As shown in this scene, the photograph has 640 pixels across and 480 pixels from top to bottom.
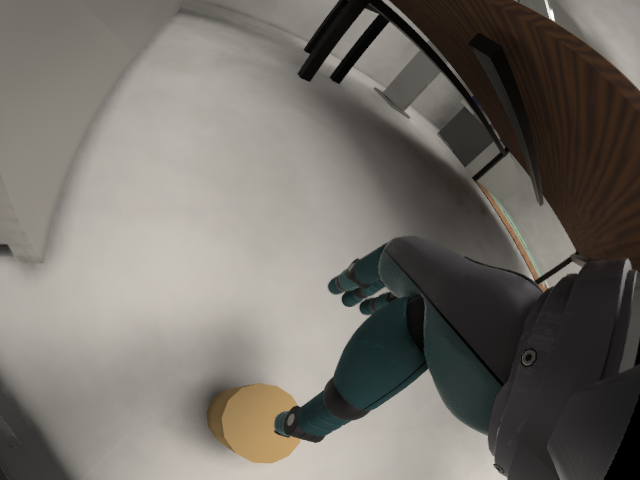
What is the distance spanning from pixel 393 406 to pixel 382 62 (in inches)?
163.75

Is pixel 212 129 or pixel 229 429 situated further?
pixel 212 129

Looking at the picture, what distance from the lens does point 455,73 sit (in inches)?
138.70

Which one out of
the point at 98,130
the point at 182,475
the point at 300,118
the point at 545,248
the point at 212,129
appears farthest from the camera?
the point at 545,248

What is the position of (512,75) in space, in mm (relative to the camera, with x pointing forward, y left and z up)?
(536, -639, 546)

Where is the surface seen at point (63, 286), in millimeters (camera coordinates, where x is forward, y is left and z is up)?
(213, 352, -64)

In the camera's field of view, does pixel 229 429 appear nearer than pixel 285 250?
Yes

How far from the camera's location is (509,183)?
3.906 metres

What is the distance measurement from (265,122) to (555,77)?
3.026 ft

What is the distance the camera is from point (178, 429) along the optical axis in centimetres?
21.6

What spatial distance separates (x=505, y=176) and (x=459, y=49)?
3.602m

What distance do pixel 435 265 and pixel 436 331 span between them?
0.091ft

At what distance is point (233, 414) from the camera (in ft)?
0.634

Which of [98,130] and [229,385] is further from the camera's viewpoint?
[98,130]

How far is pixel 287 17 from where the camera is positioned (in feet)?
7.192

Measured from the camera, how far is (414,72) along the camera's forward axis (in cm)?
230.8

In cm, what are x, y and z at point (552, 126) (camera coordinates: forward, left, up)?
(68.5, -101.4, 49.5)

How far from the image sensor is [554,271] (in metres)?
2.190

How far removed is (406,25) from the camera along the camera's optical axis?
104.8cm

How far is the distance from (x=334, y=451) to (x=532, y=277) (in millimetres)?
3480

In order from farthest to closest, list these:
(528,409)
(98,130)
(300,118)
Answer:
(300,118) > (98,130) > (528,409)

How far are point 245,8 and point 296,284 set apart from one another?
3.202 m

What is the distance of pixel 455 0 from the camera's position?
1.583 ft
